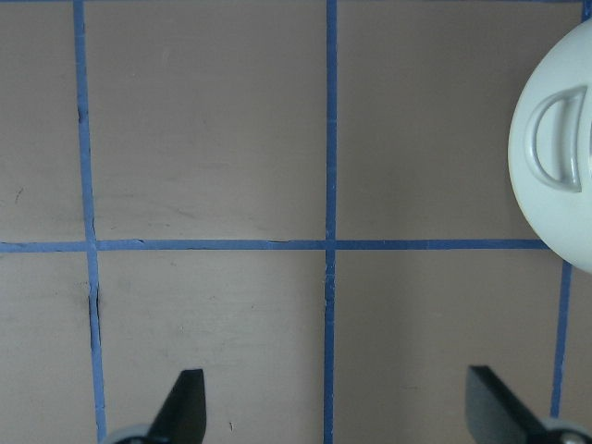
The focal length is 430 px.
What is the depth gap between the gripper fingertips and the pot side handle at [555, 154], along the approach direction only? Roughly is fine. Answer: 0.16 meters in the pointing direction.
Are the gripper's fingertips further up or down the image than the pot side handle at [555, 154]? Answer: The gripper's fingertips are further down in the image.
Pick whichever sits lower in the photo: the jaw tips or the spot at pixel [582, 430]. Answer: In the photo, the spot at pixel [582, 430] appears lower than the jaw tips.
